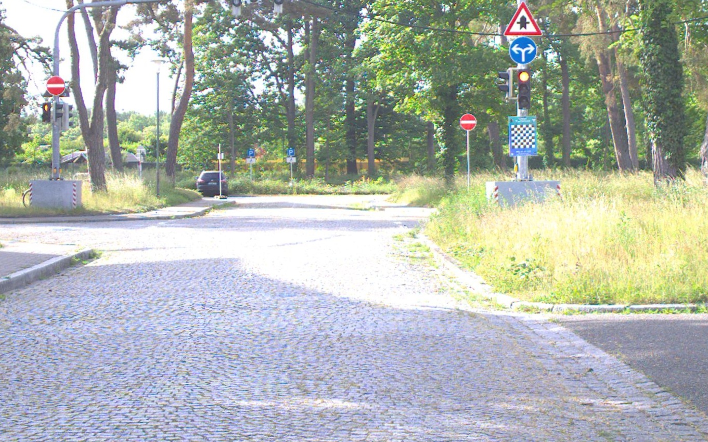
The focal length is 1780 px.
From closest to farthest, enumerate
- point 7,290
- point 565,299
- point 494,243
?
point 565,299, point 7,290, point 494,243

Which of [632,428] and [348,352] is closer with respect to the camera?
[632,428]

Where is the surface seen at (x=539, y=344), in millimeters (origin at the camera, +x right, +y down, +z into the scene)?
(1620, 1068, 15563)

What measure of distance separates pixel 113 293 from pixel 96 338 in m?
5.76

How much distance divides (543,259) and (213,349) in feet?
26.4

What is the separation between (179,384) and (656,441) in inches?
139

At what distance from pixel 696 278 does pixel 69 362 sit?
8460 millimetres

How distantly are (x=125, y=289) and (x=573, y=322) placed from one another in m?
6.63

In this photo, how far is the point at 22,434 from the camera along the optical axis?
10047 mm

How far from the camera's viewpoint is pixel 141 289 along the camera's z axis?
2196cm

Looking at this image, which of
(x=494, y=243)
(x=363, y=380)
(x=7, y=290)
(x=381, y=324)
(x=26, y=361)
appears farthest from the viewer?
(x=494, y=243)

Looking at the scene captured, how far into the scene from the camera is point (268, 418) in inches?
415

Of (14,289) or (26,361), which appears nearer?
(26,361)

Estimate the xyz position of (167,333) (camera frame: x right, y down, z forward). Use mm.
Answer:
(-1635, 981, 15669)

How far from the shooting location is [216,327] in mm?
16340

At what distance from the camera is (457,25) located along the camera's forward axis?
6622 cm

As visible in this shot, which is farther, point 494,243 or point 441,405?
point 494,243

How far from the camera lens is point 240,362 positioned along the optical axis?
13.5 m

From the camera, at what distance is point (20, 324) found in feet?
56.8

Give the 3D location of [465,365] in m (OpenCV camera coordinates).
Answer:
(0.85, 1.09, 13.63)

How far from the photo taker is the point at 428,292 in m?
21.7

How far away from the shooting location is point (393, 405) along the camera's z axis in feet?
37.4

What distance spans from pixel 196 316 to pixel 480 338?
3.39 metres
